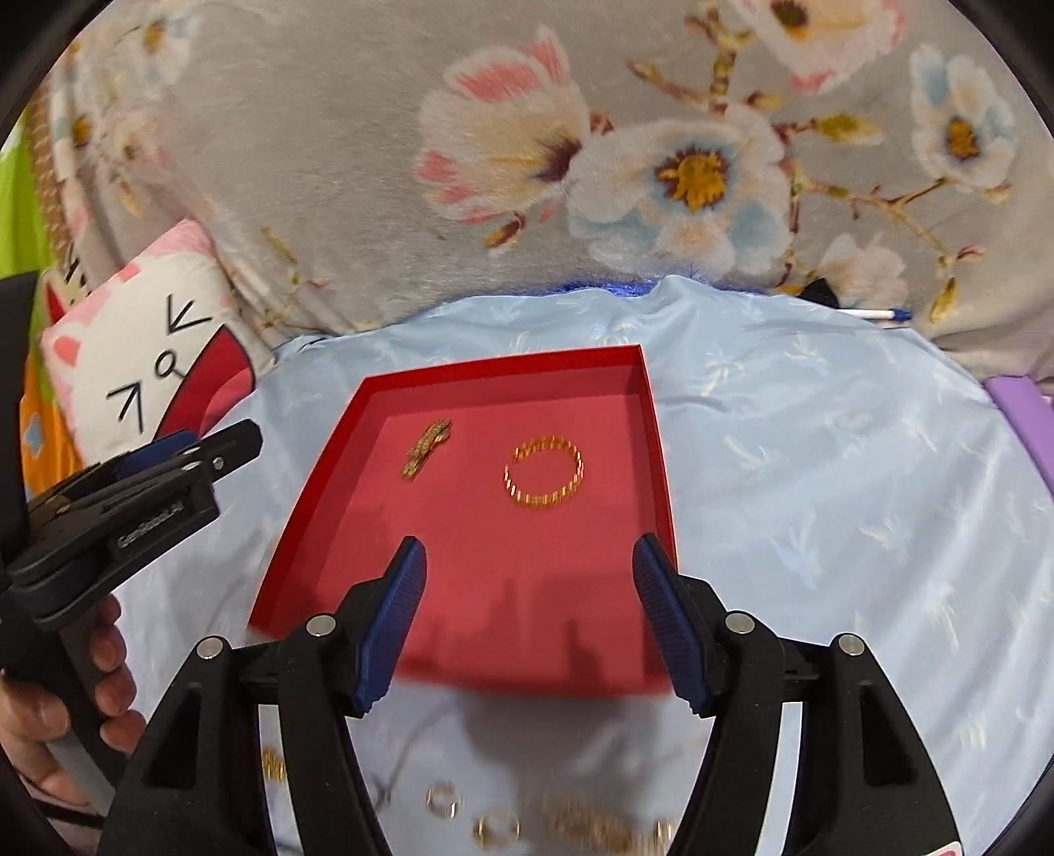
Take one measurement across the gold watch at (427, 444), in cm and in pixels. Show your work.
Physical span ≈ 6.2 cm
Endpoints: (401, 475), (449, 419)
Span in the image = sqrt((449 - 401)^2 + (475 - 419)^2) = 74 px
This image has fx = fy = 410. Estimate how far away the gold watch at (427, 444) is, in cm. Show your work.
Distance from the camera = focal length * physical span / span in the image = 410 * 6.2 / 74 = 34.4 cm
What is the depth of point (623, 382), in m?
0.323
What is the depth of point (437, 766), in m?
0.163
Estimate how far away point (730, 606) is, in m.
0.199
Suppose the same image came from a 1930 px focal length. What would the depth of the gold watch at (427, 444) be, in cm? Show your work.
Distance from the camera = focal length * physical span / span in the image = 1930 * 6.2 / 74 = 161.7 cm
